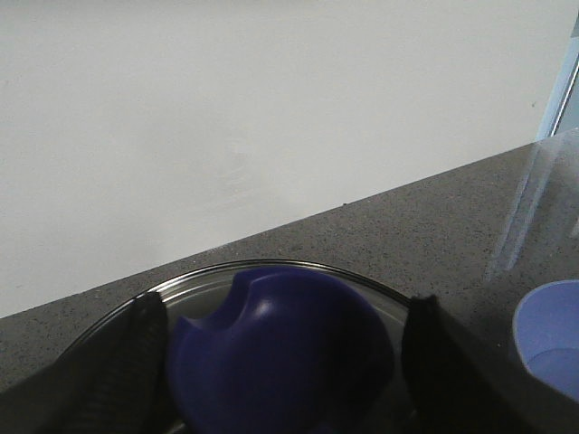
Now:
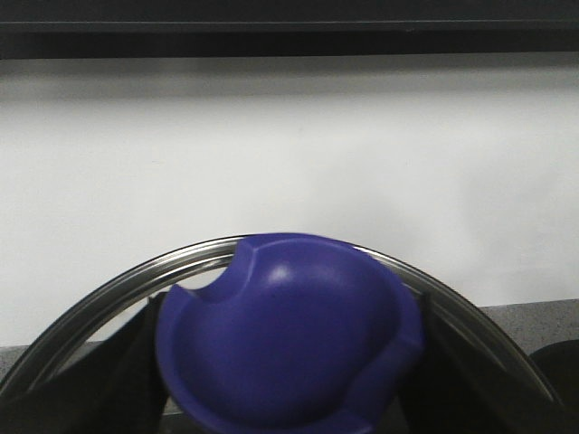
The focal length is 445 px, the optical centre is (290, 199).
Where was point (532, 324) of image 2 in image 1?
[254, 253]
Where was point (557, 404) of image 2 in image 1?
on the gripper
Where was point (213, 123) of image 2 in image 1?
out of view
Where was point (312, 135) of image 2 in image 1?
out of view
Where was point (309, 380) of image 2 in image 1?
moved
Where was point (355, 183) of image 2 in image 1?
out of view
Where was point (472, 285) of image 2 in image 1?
[178, 226]
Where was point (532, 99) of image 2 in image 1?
out of view
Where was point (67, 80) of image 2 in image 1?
out of view
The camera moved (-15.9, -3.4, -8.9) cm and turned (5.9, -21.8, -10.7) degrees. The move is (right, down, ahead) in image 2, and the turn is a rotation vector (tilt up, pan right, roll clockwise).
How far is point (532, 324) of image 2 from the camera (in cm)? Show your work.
Match in image 1: (254, 253)
Lens distortion: small
With the camera's turn undone = (254, 253) rotated by (-5.9, 21.8, 10.7) degrees = (413, 312)
Parallax in x = 413 - 532 = -119 px
Pixels from centre = 413 - 290 = 123 px
Depth = (focal length * move right - pixels from centre * move ahead) / parallax = (445 * (-15.9) - 123 * (-8.9)) / (-119) = (-7075.5 - (-1094.7)) / (-119) = -5980.8 / (-119) = 50.3 cm
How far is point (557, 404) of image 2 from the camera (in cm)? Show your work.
Match in image 1: it moves with the camera, so can't triangulate
Depth ~ 7.0 cm
